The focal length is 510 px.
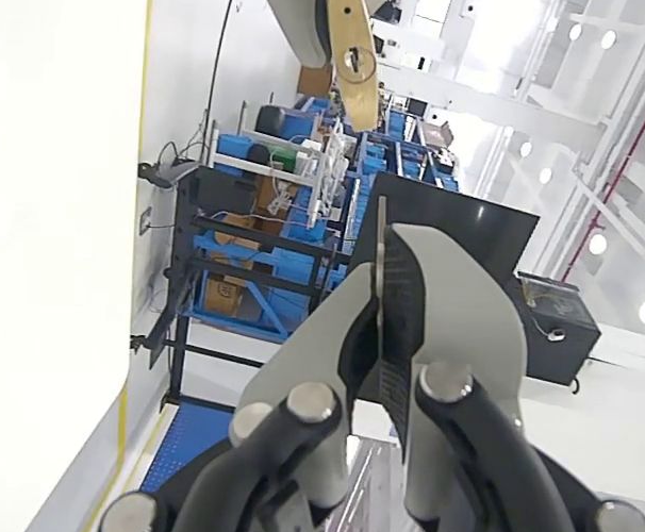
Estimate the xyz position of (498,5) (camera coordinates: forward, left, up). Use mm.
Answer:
(5666, -2052, 2997)

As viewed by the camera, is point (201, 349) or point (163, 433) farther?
point (163, 433)

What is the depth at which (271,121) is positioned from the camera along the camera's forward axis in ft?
13.000

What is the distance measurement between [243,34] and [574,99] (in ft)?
14.866

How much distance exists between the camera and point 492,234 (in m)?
2.169

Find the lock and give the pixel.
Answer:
(349, 48)

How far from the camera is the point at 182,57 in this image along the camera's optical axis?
2.248 m

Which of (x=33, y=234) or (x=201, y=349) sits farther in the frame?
(x=201, y=349)

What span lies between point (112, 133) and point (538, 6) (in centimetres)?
649.6

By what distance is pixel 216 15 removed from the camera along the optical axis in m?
2.478

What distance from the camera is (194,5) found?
218.2cm

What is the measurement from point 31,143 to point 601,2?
265.93 inches

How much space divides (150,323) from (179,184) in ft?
3.317

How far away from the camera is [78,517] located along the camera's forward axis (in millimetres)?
2820

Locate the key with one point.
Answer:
(383,235)

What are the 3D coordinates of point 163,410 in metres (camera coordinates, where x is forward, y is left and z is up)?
(3.902, 1.164, -1.072)

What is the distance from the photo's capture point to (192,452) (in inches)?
142.86

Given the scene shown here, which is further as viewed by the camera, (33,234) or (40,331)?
(40,331)

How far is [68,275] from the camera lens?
46.6 cm
